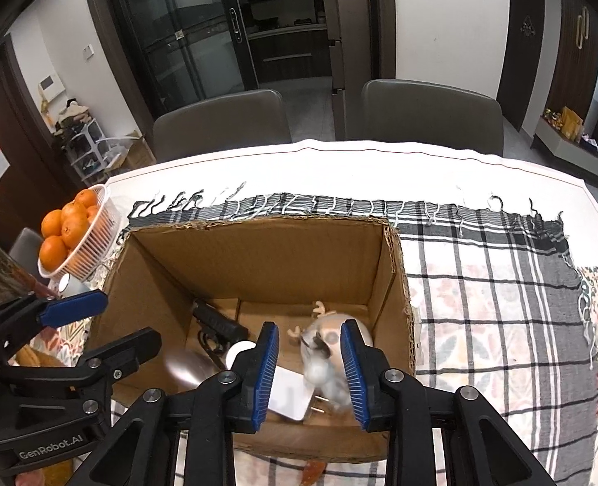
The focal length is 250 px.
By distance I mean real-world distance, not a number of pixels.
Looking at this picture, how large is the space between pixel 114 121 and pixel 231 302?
5.880 feet

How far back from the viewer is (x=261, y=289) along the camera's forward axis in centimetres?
26.8

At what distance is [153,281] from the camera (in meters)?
0.233

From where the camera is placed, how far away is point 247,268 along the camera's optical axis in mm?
233

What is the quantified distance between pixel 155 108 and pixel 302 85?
192.6 centimetres

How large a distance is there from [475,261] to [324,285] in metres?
0.226

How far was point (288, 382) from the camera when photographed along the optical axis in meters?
0.215

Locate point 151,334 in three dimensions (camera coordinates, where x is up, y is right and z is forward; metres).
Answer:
(-0.048, -0.082, 0.116)

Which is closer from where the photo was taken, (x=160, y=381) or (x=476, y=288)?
(x=160, y=381)

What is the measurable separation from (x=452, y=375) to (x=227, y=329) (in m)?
0.253

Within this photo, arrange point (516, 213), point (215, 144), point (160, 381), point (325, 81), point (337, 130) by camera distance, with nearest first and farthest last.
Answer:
point (160, 381)
point (516, 213)
point (215, 144)
point (337, 130)
point (325, 81)

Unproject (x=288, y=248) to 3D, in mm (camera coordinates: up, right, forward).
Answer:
(-5, -8, 201)

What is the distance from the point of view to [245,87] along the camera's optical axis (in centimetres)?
123.6

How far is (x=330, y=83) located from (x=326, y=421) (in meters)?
3.170

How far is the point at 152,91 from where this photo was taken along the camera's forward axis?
123.9cm

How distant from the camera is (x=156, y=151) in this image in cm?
57.7

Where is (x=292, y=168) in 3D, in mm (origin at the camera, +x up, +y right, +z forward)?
(140, -12, 462)

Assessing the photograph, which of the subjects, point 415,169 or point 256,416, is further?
point 415,169

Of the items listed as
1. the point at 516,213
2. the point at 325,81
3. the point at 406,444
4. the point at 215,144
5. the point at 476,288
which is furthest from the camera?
the point at 325,81

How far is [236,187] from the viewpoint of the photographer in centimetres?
45.4

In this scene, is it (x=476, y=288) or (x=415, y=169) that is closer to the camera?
(x=476, y=288)

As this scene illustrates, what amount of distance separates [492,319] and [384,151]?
0.360 meters

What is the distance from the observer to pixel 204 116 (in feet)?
1.716
